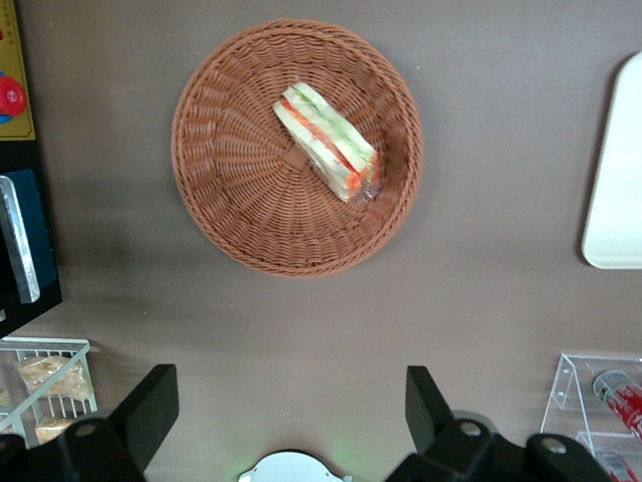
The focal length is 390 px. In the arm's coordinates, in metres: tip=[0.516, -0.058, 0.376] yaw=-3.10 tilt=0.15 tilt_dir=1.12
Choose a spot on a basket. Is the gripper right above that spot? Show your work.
Basket: at (253, 193)
Spot straight below the gripper: (332, 203)
Gap right in the image ≈ -0.104 m
Gap up in the image ≈ 0.014 m
Image right, in the arm's axes = (cos(yaw), sin(yaw)) = (cos(-3.10), sin(-3.10)) = (-0.999, -0.042)
Image up, in the arm's axes = (-sin(yaw), cos(yaw)) = (0.042, -0.999)
Move = gap right × image right + gap up × image up = -0.104 × (-0.999, -0.042) + 0.014 × (0.042, -0.999) = (0.104, -0.010) m
Goal = tip + move = (0.516, -0.058) + (0.104, -0.010) = (0.620, -0.068) m
Distance to move = √(0.104² + (-0.010)²) = 0.104 m
Lined up (within 0.02 m)? 0.104 ≥ 0.02, so no
